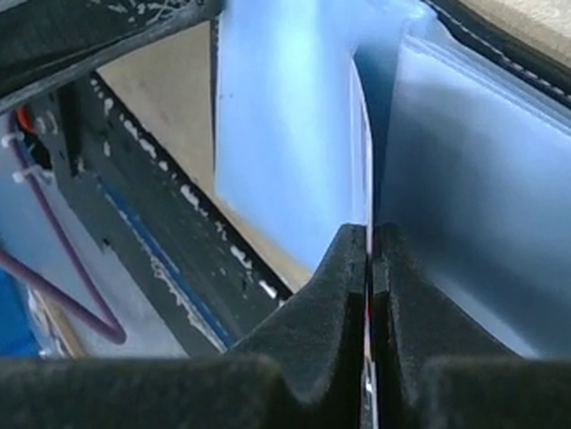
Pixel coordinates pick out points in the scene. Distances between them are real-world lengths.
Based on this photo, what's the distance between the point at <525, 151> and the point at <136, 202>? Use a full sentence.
Going straight from the point at <525, 151> to the point at <136, 202> covers 25.3 cm.
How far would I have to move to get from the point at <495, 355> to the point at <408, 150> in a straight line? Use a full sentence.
The point at <495, 355> and the point at <408, 150> are 7.7 cm apart.
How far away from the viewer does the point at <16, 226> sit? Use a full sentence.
The scene depth at the point at <16, 226> is 67.0 cm.
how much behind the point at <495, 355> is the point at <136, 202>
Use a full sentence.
The front-to-back separation from the point at <495, 355> back to the point at <136, 202> is 26.9 cm.
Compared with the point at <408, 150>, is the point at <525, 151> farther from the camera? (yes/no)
no
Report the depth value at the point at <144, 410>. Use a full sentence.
The distance between the camera and the point at <144, 410> comes out to 3.5 cm.
